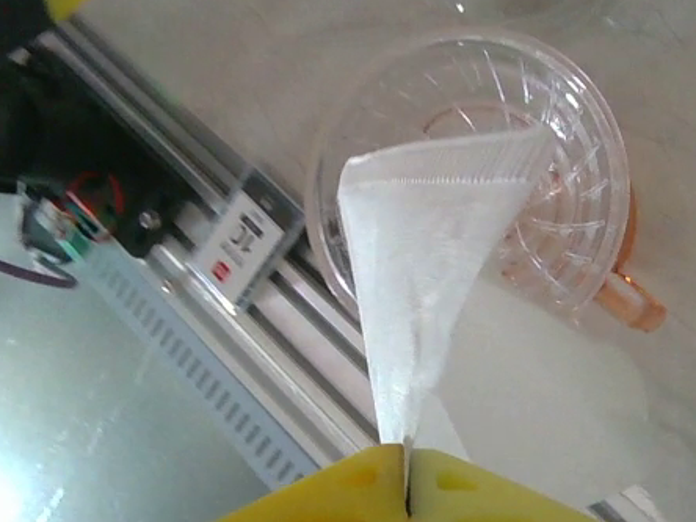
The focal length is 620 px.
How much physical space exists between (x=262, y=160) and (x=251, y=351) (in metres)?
0.131

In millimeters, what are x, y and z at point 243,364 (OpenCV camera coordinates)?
(-71, 71, 436)

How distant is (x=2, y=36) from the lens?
0.564ft

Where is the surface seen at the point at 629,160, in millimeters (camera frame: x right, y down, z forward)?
(150, -54, 316)

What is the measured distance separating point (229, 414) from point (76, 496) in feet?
0.563

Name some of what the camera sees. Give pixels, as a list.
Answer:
- clear dripper [561, 137]

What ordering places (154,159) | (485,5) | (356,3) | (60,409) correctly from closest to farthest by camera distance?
1. (485,5)
2. (356,3)
3. (154,159)
4. (60,409)

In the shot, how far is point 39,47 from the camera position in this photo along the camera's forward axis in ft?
1.679

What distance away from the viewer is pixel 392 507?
7.2 cm

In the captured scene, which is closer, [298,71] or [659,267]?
[659,267]

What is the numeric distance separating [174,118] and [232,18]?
0.084m

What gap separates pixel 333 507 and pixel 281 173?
358 mm

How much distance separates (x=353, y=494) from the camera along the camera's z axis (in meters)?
0.076

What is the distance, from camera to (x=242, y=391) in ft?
1.435

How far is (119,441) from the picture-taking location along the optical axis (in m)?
0.491

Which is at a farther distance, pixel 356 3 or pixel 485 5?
pixel 356 3

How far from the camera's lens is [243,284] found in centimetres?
42.2

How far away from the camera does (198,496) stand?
1.505ft
